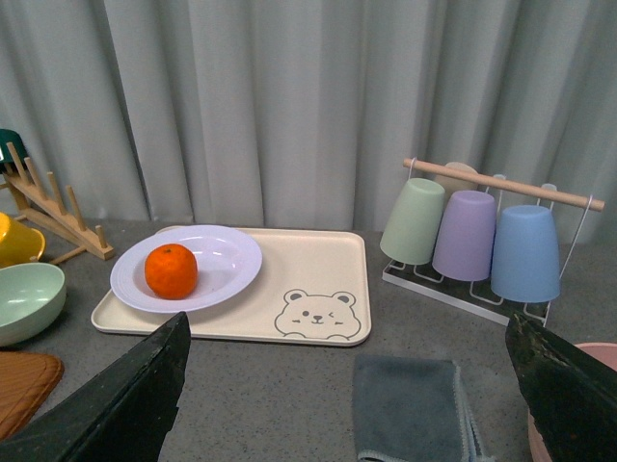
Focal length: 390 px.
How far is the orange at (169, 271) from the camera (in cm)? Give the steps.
True span ≈ 7.0 cm
Opposite edges: (145, 271), (197, 271)
Apparent span = 197 − 145 = 52 px
Depth = focal length × true span ÷ apparent span = 390 × 7.0 ÷ 52 = 52.5 cm
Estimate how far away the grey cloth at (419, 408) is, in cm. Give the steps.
True span ≈ 12.4 cm
Opposite edges: (352, 408), (470, 408)
Apparent span = 470 − 352 = 118 px
Depth = focal length × true span ÷ apparent span = 390 × 12.4 ÷ 118 = 41.0 cm
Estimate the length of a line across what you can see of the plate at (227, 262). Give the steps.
True span ≈ 22.0 cm
Opposite edges: (111, 274), (261, 264)
Apparent span = √((261 − 111)² + (274 − 264)²) = 150 px
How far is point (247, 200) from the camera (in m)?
0.727
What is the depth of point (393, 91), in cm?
62.9
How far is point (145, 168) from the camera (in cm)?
68.9
